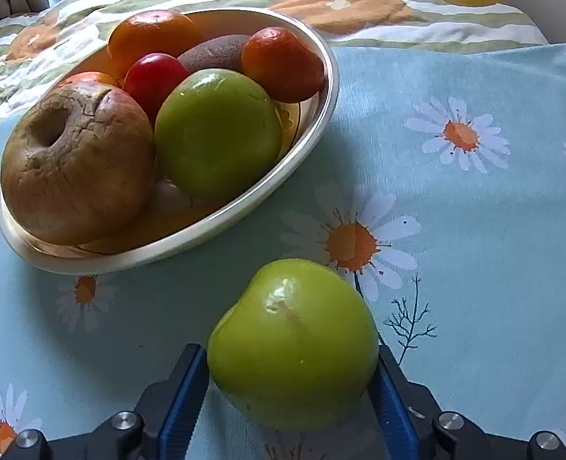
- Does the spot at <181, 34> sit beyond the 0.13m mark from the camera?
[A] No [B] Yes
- B
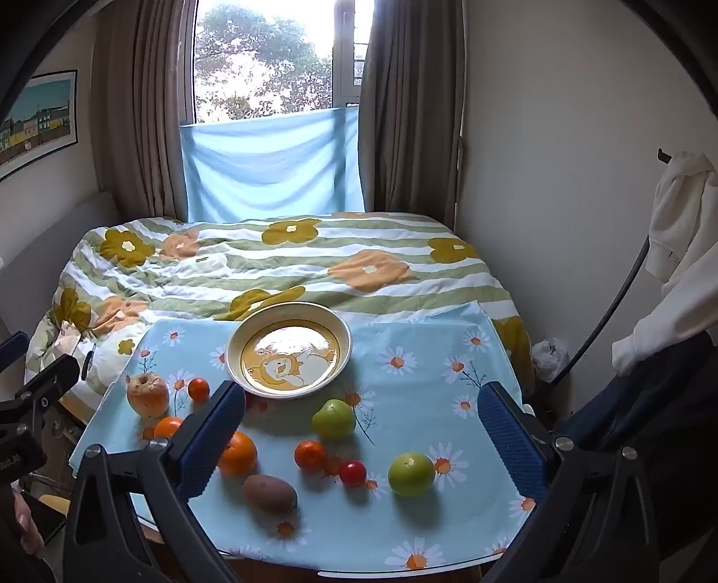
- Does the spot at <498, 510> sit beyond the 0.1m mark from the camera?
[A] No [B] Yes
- B
